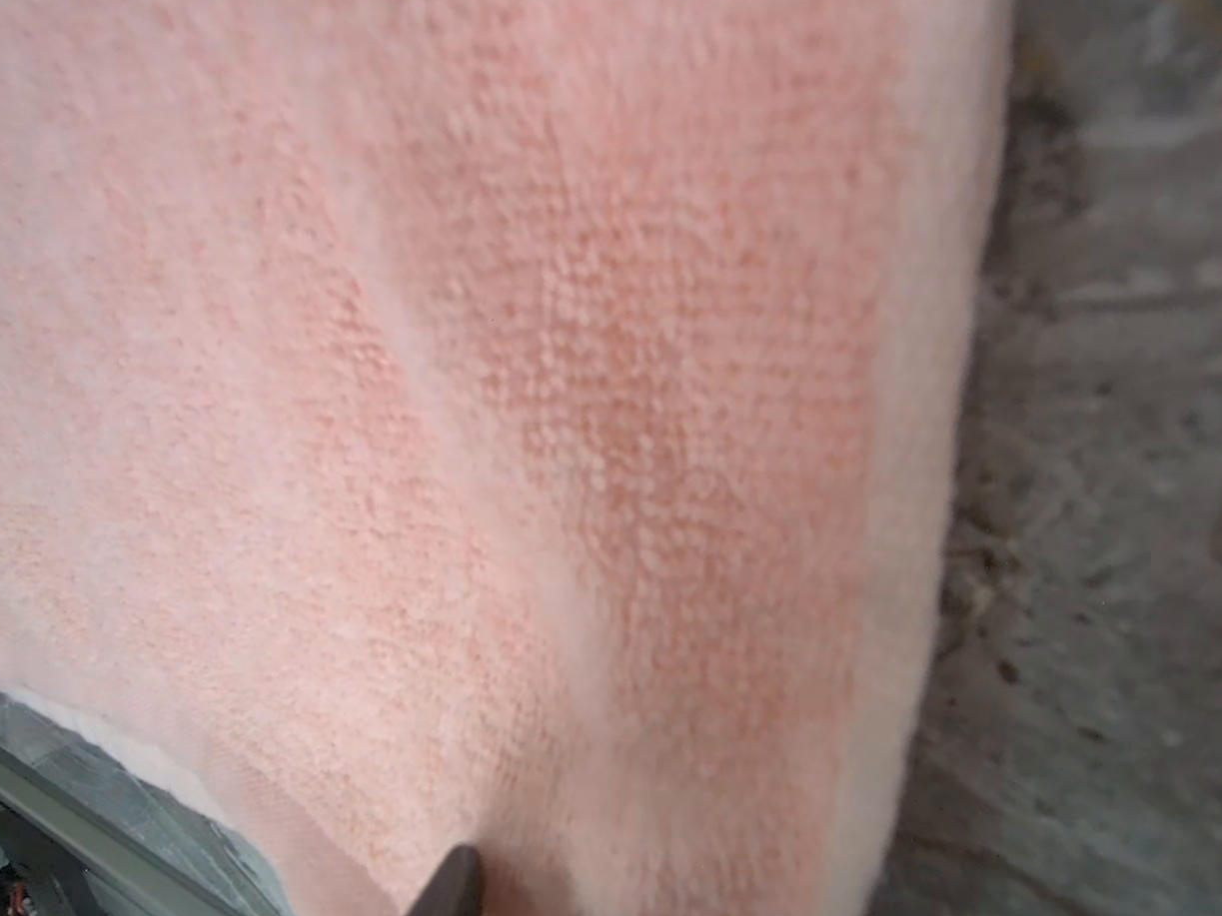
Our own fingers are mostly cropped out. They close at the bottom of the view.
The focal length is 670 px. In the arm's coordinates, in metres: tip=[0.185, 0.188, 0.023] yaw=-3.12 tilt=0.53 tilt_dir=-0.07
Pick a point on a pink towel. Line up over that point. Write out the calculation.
Pink towel: at (362, 288)
Going straight down, the gripper lands at: (618, 881)
Gap right in the image: about -0.024 m
Gap up in the image: about 0.075 m
Image right, in the arm's axes = (cos(yaw), sin(yaw)) = (cos(-3.12), sin(-3.12)) = (-1.000, -0.022)
Image up, in the arm's axes = (-sin(yaw), cos(yaw)) = (0.022, -1.000)
Move = gap right * image right + gap up * image up = -0.024 * (-1.000, -0.022) + 0.075 * (0.022, -1.000) = (0.026, -0.074) m
New position = tip + move = (0.185, 0.188) + (0.026, -0.074) = (0.211, 0.114) m
Distance to move = sqrt(0.026^2 + (-0.074)^2) = 0.078 m
Lined up already (within 0.02 m)? 0.078 >= 0.02, so no
